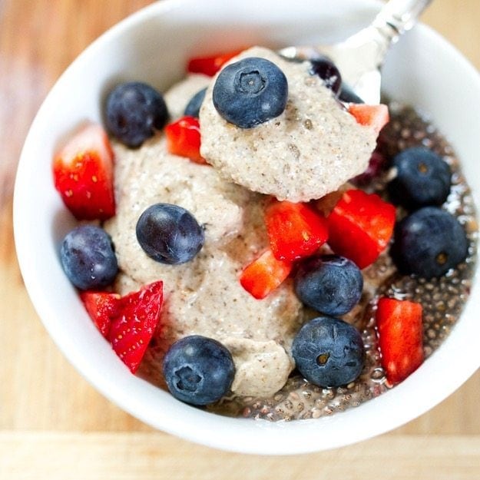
(1) Looking at this photo, what's the depth of the blueberry at 428,243? Report lengths in inches.
Solution: about 8.9 inches
(2) What's the z-distance of the spot at 392,191 from the camera? Report lengths in inches.
Solution: about 9.5 inches
(3) Measure the blueberry at 428,243 to the spot at 296,353, straight line. Report lengths in inches.
Solution: about 1.5 inches
(4) depth of the strawberry piece at 86,174
Report lengths in inches.
Solution: about 8.9 inches
(5) depth of the spot at 430,226
Report lengths in inches.
Solution: about 9.0 inches
(6) Checking: how far is the spot at 296,353 from my camera right now? Report lengths in inches.
Solution: about 8.5 inches
(7) From where this photo was taken, how far away is the spot at 117,90? Report lengths in inches.
Solution: about 9.3 inches
